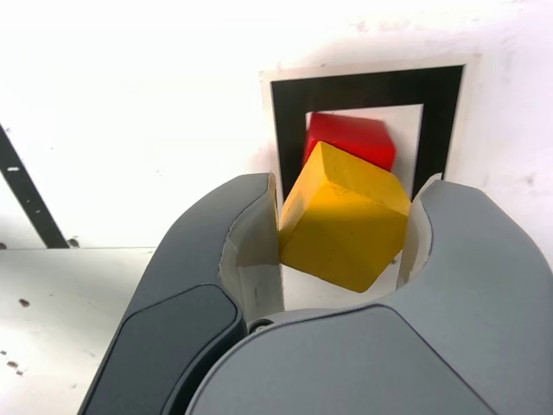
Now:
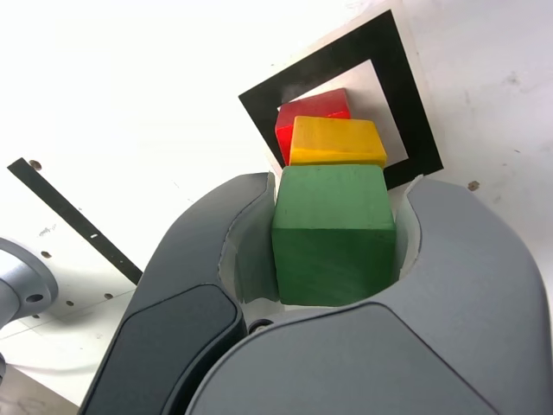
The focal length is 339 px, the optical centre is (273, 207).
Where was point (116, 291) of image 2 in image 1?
[14, 244]
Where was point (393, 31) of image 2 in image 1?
[455, 88]
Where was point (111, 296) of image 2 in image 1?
[4, 247]
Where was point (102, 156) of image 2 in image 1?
[70, 79]
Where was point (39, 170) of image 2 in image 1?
out of view
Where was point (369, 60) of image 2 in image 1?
[420, 106]
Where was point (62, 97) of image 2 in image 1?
out of view
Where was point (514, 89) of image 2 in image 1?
[526, 188]
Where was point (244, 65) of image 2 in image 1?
[294, 51]
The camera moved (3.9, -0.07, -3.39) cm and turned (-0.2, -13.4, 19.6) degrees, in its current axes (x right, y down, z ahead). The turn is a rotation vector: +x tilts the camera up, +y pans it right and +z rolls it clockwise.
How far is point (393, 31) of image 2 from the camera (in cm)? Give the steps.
In image 1: (455, 88)
Lens distortion: small
Corrected for the turn = (455, 88) rotated by (0.2, 13.4, -19.6) degrees = (509, -10)
Shift in x = 509 - 393 = 116 px
Pixels from centre = 509 - 273 = 236 px
Depth = (focal length * move right - pixels from centre * move ahead) / shift = (339 * 3.9 - 236 * (-3.39)) / 116 = (1322.1 - (-800.04)) / 116 = 2122.14 / 116 = 18.3 cm
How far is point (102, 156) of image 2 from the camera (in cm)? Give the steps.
In image 1: (70, 79)
Lens distortion: small
Corrected for the turn = (70, 79) rotated by (0.2, 13.4, -19.6) degrees = (138, 147)
Shift in x = 138 - 102 = 36 px
Pixels from centre = 138 - 273 = -135 px
Depth = (focal length * move right - pixels from centre * move ahead) / shift = (339 * 3.9 - (-135) * (-3.39)) / 36 = (1322.1 - 457.65) / 36 = 864.45 / 36 = 24.0 cm
